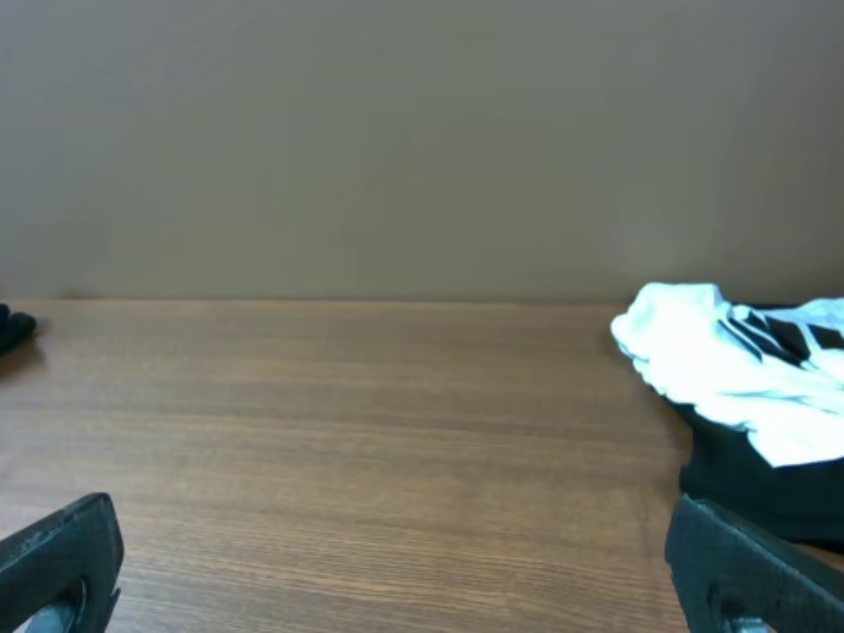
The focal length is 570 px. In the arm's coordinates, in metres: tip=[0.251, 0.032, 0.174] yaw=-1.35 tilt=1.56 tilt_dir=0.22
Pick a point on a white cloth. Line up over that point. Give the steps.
White cloth: at (804, 375)
Where the gripper would land: below the image
Gap right in the image ≈ 0.273 m
Gap up in the image ≈ 0.279 m
Image right, in the arm's axes = (cos(yaw), sin(yaw)) = (cos(-1.35), sin(-1.35)) = (0.219, -0.976)
Image up, in the arm's axes = (-sin(yaw), cos(yaw)) = (0.976, 0.219)
Move = gap right × image right + gap up × image up = 0.273 × (0.219, -0.976) + 0.279 × (0.976, 0.219) = (0.332, -0.205) m
New position = tip + move = (0.251, 0.032) + (0.332, -0.205) = (0.583, -0.173) m
Length of the move = √(0.332² + (-0.205)²) = 0.390 m
Lined up already (within 0.02 m)? 0.390 ≥ 0.02, so no
